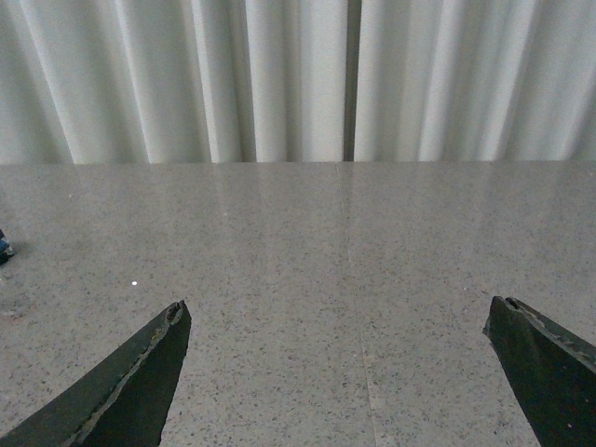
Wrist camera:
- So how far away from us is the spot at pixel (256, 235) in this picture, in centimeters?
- about 45.0 cm
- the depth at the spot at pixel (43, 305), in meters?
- about 0.343 m
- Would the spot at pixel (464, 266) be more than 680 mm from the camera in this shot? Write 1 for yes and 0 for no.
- 0
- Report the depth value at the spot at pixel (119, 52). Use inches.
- about 24.2 in
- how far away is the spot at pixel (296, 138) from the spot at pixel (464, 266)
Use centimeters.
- about 41.5 cm
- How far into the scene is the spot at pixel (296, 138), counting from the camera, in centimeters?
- about 70.1 cm
